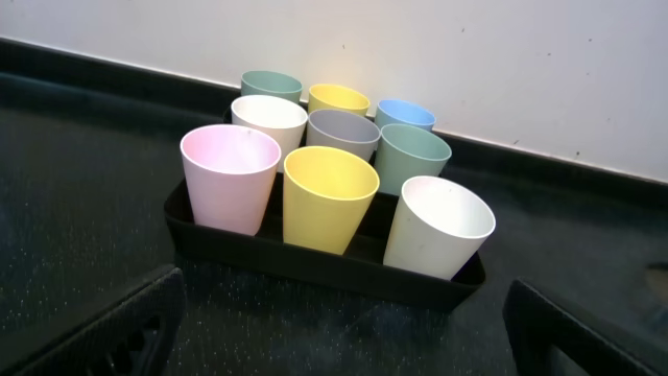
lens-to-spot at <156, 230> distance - 29.7cm.
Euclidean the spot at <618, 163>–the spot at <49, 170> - 74.8cm.
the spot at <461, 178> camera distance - 50.3cm.
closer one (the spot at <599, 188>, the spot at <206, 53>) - The spot at <206, 53>.
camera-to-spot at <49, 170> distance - 33.2cm.
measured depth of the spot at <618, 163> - 51.6cm.
